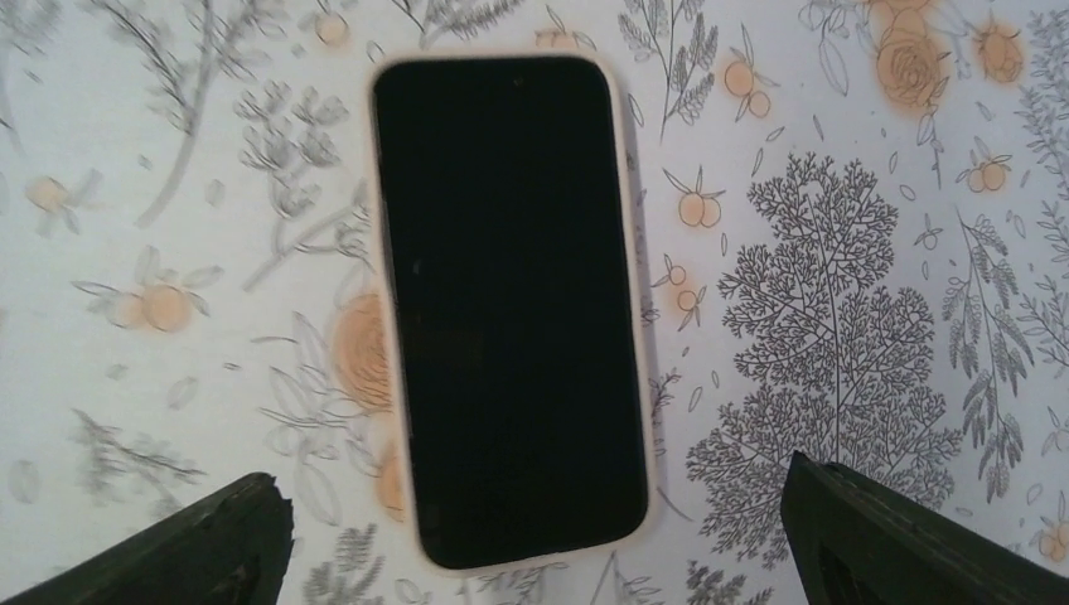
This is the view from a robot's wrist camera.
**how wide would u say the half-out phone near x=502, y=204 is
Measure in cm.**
My estimate is 7.5 cm.

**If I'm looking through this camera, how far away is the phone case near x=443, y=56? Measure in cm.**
I'd say 16.4 cm.

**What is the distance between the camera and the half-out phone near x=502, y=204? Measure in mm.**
Roughly 160 mm.

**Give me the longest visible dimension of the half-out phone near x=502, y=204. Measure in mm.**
153 mm or so.

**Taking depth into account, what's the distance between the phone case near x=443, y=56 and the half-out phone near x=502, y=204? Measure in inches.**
Best guess: 2.0 in.

